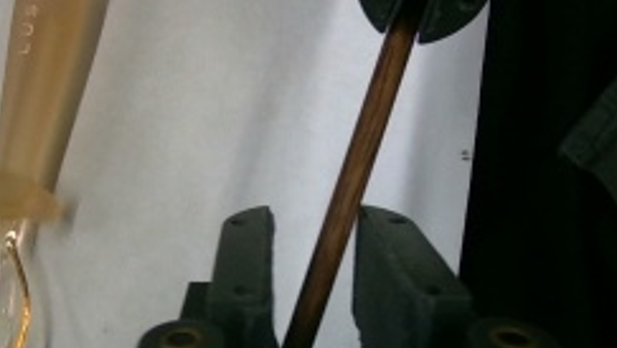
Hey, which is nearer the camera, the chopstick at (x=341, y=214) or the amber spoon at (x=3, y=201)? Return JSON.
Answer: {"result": "chopstick"}
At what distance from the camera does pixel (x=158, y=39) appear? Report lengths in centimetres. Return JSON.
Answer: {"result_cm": 16.2}
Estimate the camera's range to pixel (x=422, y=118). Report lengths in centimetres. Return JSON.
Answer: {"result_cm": 15.6}
